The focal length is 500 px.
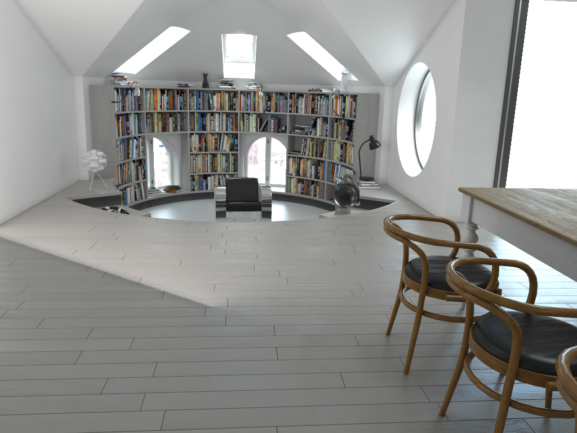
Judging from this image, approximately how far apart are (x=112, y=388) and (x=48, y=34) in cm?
497

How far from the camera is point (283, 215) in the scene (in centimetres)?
841

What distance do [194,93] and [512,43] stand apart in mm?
5642

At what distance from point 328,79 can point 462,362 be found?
23.7 ft

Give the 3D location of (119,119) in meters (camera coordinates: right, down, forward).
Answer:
(-2.62, -1.27, 7.74)

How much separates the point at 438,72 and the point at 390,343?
12.7ft

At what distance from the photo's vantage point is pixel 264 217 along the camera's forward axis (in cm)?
736

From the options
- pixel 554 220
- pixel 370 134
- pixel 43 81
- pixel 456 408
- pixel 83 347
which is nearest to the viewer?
pixel 456 408

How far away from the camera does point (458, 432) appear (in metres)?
2.08

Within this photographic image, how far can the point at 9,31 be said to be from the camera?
506cm

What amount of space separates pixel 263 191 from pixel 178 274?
3.69m

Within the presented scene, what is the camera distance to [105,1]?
523 cm

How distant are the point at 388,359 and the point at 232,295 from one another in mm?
1198

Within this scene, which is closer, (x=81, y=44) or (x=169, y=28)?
(x=81, y=44)

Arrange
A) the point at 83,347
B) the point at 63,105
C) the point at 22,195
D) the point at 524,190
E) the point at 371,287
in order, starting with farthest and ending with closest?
the point at 63,105
the point at 22,195
the point at 371,287
the point at 524,190
the point at 83,347

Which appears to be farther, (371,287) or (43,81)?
(43,81)

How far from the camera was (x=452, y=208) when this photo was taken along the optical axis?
552cm

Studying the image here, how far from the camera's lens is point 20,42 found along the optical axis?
532cm

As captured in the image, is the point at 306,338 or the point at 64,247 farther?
the point at 64,247

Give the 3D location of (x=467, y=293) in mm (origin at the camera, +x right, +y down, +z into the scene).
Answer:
(629, 322, 1750)

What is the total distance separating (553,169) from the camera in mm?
8667

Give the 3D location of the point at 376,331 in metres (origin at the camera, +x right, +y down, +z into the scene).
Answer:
(0.52, 0.76, 2.94)

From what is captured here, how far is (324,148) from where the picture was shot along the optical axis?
8834mm
